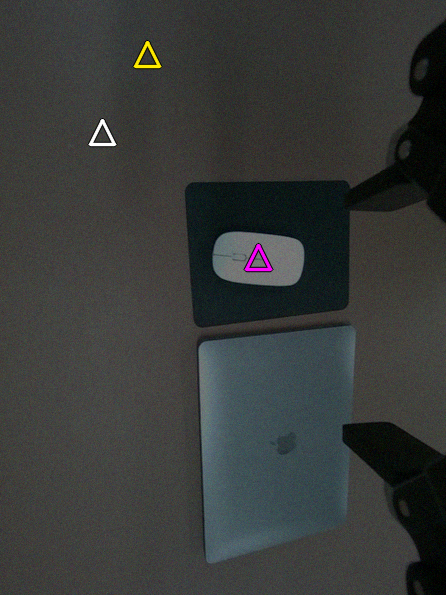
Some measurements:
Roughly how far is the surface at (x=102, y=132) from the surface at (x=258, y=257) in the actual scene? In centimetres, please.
21.0 cm
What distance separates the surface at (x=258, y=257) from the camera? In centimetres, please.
41.4 cm
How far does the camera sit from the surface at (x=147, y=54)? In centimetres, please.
36.3 cm
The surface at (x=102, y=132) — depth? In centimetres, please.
36.3 cm
